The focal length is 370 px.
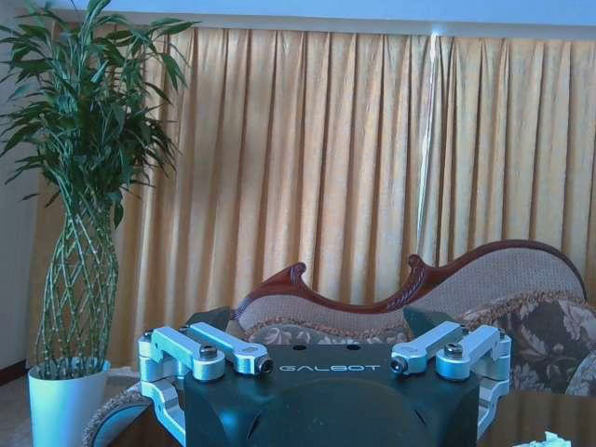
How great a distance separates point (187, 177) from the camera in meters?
2.378

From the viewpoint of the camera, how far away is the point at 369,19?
2.093 metres

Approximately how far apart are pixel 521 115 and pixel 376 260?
130.0 centimetres

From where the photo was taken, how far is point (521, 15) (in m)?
1.987

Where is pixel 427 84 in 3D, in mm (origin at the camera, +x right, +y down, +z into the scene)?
(808, -909, 2297)

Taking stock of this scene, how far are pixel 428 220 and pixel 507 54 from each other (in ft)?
3.873

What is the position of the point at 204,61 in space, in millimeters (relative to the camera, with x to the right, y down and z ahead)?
(-623, -1090, 2384)

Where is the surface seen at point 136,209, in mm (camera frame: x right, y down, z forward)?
(-1067, -127, 2387)

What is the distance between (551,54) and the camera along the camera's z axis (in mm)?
2292

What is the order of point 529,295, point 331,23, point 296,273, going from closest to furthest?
point 529,295
point 296,273
point 331,23

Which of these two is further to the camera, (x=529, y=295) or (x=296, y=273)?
(x=296, y=273)

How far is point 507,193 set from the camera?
7.550 ft

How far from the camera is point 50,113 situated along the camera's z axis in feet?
5.191

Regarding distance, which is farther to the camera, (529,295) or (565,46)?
(565,46)

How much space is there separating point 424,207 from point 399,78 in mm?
828

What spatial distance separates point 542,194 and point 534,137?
362 millimetres

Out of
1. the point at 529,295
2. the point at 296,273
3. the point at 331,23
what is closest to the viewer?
the point at 529,295

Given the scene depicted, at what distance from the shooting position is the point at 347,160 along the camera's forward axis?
2.317 meters

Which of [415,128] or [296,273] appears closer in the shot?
[296,273]

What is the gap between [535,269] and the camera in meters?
1.678

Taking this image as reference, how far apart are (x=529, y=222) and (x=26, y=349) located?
334.5 centimetres

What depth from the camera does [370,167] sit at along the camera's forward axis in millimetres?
2306

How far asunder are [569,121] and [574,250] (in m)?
0.805
